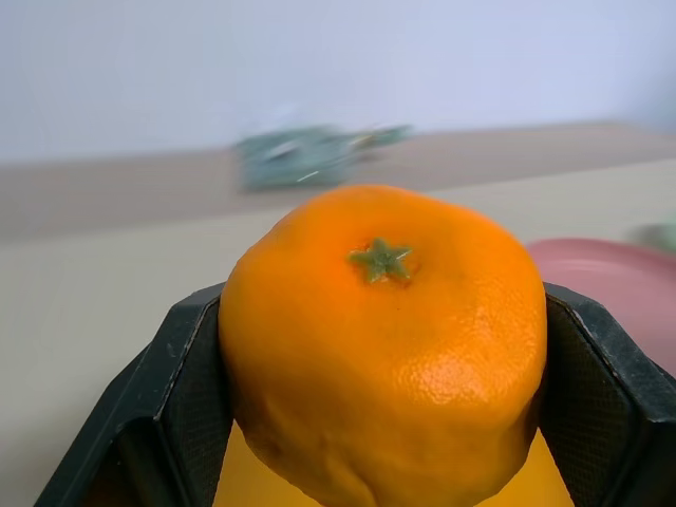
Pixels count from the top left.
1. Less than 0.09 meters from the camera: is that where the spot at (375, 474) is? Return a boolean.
true
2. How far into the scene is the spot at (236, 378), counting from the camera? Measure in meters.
Estimated at 0.074 meters.
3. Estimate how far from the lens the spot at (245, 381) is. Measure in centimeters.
The spot at (245, 381) sits about 7.1 centimeters away.
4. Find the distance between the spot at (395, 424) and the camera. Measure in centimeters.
Depth: 6.1 centimeters.
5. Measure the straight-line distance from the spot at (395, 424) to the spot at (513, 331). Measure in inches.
Straight line: 1.0 inches.
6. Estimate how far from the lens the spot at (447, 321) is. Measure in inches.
Roughly 2.6 inches.
